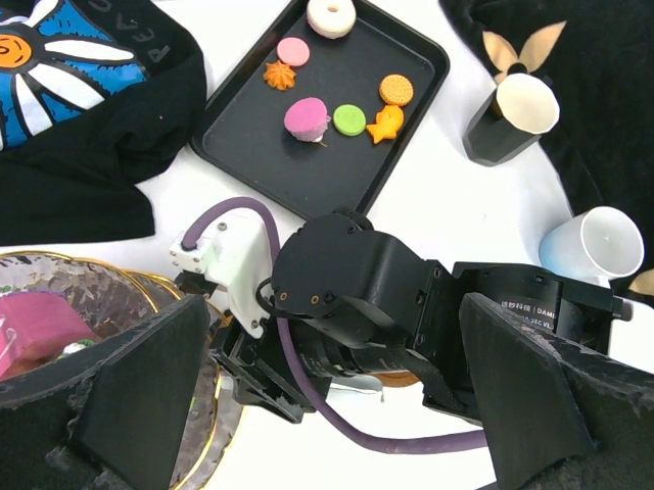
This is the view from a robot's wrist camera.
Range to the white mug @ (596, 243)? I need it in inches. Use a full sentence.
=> Relative to the camera, the white mug @ (596, 243) sits at a depth of 21.5 inches.
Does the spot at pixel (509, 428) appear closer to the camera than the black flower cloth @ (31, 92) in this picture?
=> Yep
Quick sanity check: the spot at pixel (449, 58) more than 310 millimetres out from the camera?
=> Yep
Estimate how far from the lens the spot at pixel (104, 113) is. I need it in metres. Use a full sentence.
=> The estimated depth of the spot at pixel (104, 113) from the camera is 0.480 metres.
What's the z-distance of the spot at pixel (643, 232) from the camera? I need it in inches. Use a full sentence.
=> The depth of the spot at pixel (643, 232) is 21.8 inches.
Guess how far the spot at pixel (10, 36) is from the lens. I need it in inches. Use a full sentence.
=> The z-distance from the camera to the spot at pixel (10, 36) is 17.4 inches.
